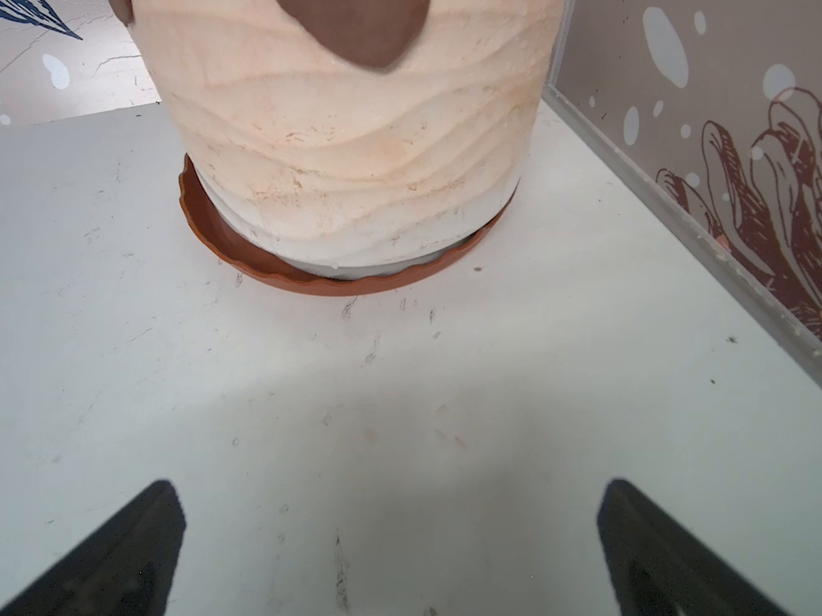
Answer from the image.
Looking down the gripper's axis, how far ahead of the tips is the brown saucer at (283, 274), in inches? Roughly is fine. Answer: Roughly 5 in.
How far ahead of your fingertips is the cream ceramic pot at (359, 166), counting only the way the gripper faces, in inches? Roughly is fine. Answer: About 4 in along the axis.
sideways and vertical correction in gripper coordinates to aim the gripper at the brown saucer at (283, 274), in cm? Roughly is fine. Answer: You'd move 6 cm left and 2 cm down.
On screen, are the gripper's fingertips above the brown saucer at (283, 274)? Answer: No.
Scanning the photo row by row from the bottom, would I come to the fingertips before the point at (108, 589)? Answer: No.
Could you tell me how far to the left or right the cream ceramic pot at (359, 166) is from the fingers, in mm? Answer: About 12 mm left, I think.
